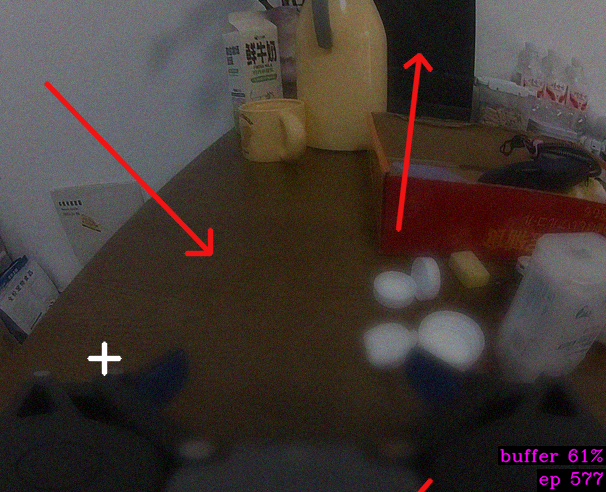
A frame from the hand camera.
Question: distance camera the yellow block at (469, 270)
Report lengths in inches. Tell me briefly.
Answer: 9.2 inches or so.

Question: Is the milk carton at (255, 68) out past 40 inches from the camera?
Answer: No.

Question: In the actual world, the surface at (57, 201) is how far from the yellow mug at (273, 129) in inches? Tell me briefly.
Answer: 38.8 inches

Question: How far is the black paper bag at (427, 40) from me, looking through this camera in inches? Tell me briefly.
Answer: The black paper bag at (427, 40) sits about 19.5 inches away.

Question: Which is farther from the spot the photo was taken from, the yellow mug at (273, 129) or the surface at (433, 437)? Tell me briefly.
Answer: The yellow mug at (273, 129).

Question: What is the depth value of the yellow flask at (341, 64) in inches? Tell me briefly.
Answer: Depth: 16.6 inches.

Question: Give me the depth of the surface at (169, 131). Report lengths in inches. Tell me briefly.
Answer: Depth: 31.1 inches.

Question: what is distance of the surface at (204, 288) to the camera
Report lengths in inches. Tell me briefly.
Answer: About 9.9 inches from the camera.

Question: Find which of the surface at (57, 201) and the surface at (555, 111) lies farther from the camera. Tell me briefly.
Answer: My answer is the surface at (57, 201).

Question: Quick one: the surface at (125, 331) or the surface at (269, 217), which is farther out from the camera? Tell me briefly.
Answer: The surface at (269, 217) sits farther back.

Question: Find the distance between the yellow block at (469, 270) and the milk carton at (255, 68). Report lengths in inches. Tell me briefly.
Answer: Best guess: 18.4 inches.

